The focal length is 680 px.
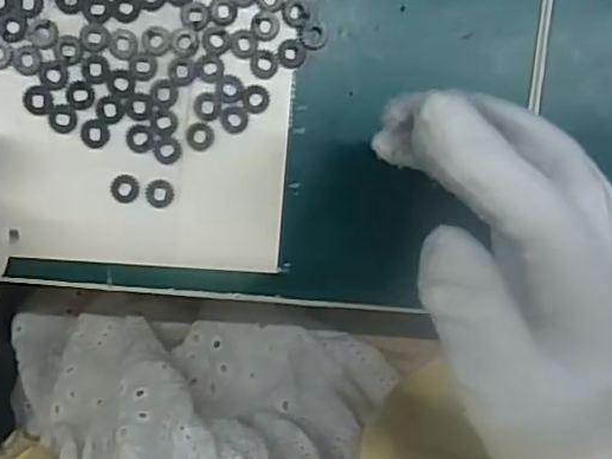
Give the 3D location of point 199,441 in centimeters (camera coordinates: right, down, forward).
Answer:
(-4.5, 9.0, 28.9)

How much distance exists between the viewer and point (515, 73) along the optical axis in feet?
0.878

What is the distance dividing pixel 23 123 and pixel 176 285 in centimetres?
8.2

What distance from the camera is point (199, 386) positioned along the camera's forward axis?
0.370m

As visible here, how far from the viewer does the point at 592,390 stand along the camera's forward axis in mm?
212

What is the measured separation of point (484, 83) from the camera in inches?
10.48

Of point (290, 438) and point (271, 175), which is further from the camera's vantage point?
point (290, 438)

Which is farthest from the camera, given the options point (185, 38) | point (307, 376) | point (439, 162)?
point (307, 376)

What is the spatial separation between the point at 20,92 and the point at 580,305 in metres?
0.198

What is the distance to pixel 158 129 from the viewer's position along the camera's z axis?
0.824 ft

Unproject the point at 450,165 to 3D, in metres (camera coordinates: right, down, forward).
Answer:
(0.037, -0.017, 0.178)

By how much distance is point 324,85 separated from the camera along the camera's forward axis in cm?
26.0

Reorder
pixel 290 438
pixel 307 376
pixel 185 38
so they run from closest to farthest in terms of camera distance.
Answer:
1. pixel 185 38
2. pixel 290 438
3. pixel 307 376

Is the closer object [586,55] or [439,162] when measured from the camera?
[439,162]

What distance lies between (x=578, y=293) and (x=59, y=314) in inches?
12.54

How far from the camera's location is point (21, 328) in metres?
0.411

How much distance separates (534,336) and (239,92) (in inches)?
5.23

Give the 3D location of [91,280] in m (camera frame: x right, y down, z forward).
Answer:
(-0.080, 0.019, 0.252)

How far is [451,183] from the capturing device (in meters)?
0.181

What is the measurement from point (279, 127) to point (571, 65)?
0.116 meters

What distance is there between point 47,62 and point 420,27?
138 millimetres

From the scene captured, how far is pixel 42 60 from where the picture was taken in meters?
0.241

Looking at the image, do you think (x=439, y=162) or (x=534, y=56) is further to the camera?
(x=534, y=56)
